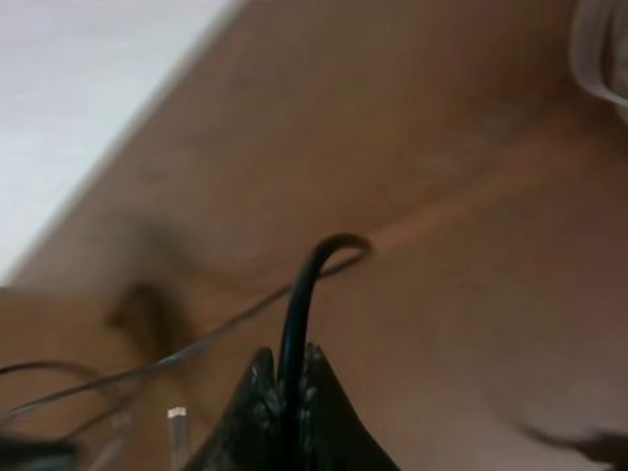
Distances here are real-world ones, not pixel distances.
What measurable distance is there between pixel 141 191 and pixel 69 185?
0.241m

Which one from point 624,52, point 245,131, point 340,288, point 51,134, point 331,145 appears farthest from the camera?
point 51,134

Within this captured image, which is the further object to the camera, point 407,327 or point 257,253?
point 257,253

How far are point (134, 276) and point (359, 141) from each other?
0.357 metres

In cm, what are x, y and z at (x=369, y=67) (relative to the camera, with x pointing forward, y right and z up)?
(34.3, 4.4, 13.4)

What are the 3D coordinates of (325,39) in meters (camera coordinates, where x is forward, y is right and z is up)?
(0.376, 0.009, 0.173)

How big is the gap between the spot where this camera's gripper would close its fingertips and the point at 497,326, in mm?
205

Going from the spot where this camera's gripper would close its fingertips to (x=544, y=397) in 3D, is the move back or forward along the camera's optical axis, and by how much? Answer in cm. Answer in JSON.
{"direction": "forward", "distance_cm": 14.8}

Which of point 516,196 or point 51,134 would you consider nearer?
point 516,196

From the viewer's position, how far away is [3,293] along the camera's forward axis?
894 millimetres

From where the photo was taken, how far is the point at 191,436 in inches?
16.72

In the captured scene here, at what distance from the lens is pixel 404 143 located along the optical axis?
0.314m

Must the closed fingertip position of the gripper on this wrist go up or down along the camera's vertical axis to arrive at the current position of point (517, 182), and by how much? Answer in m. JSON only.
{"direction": "up", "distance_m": 0.066}

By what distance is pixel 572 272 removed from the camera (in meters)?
0.242

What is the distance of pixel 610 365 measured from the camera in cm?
22.7

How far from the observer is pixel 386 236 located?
315mm

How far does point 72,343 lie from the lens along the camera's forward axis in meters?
0.632

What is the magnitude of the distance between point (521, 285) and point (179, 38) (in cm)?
46.2

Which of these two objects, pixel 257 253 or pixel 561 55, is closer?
pixel 561 55

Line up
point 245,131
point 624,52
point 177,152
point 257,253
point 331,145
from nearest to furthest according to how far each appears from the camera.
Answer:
1. point 624,52
2. point 331,145
3. point 257,253
4. point 245,131
5. point 177,152

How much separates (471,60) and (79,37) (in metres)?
0.425

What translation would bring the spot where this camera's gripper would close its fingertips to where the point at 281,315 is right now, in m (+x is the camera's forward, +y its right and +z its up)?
(0.273, -0.020, -0.035)

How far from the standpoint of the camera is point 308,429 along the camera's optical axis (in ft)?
0.201

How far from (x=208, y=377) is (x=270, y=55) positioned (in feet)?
1.075

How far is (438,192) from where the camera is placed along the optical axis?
11.57 inches

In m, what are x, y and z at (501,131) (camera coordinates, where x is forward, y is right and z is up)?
(0.274, 0.116, 0.065)

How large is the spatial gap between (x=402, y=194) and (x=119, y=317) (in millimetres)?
425
